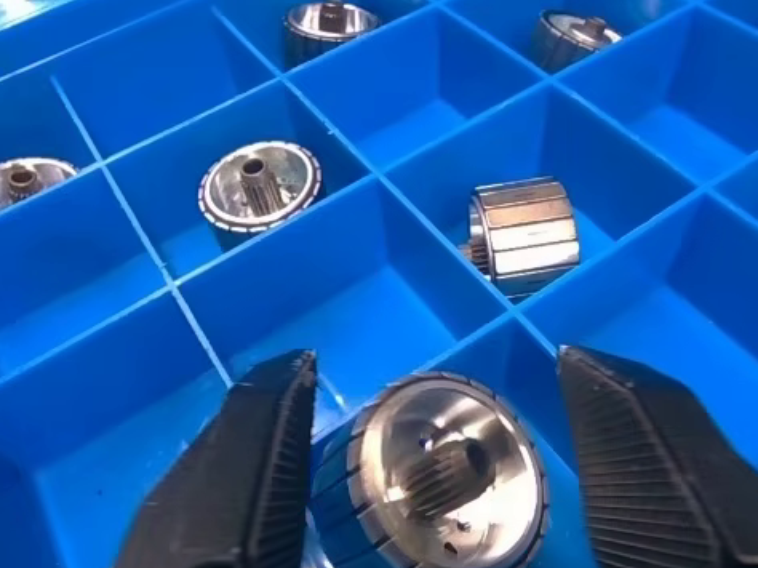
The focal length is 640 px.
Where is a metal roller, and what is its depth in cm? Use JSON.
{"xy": [434, 488], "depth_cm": 11.2}
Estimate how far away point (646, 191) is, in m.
0.17
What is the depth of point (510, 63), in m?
0.19
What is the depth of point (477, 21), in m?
0.21
